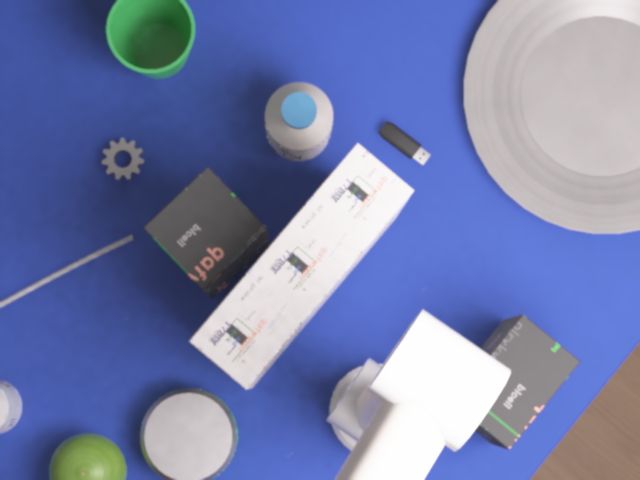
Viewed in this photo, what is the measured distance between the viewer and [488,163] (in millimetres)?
1812

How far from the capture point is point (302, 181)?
1830 millimetres

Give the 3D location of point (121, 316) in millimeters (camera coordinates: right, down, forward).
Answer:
(-178, 69, 1819)

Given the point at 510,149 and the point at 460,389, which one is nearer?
the point at 460,389

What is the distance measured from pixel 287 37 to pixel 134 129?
162 mm

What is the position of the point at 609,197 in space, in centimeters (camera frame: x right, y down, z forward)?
(26.0, -3.8, 182.3)

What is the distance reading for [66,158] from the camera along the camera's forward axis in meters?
1.829

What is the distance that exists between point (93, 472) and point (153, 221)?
0.834ft

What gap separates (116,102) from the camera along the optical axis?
1833 mm

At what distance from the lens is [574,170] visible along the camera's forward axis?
6.007 ft

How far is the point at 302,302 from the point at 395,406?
0.270m

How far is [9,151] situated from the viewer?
5.998ft

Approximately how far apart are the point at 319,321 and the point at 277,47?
0.824 feet

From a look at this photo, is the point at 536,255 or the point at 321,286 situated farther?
the point at 536,255

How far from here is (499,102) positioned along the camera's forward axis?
1827 millimetres

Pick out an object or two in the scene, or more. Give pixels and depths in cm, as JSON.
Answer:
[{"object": "box", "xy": [209, 233], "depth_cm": 162.8}, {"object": "plug", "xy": [403, 142], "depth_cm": 182.4}]

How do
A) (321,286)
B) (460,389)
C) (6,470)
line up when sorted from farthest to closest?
(6,470) > (321,286) > (460,389)

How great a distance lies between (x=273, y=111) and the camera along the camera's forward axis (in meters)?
1.732
